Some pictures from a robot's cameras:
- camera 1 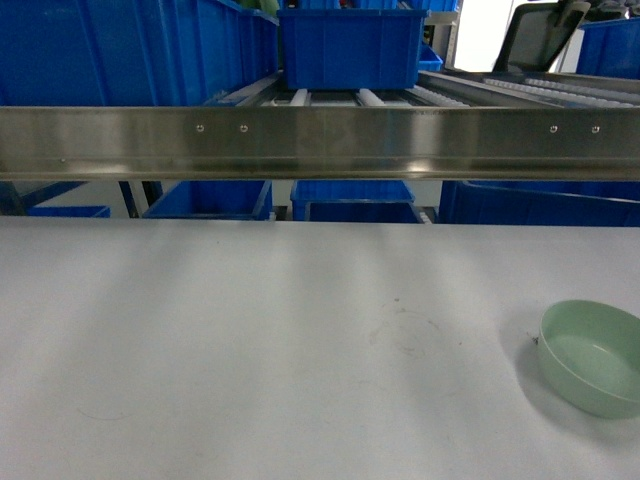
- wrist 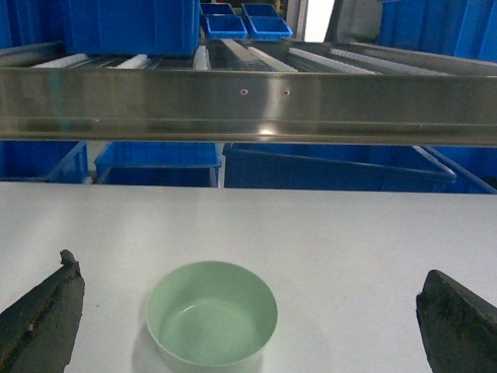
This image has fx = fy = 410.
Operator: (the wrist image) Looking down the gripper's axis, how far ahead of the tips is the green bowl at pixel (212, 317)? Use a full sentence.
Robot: The axial distance from the jaws to the green bowl at pixel (212, 317) is 21 cm.
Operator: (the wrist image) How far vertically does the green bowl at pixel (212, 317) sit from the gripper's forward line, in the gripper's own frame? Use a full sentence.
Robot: For the arm to point straight at the green bowl at pixel (212, 317), its up/down shift in the gripper's own frame is 25 cm down.
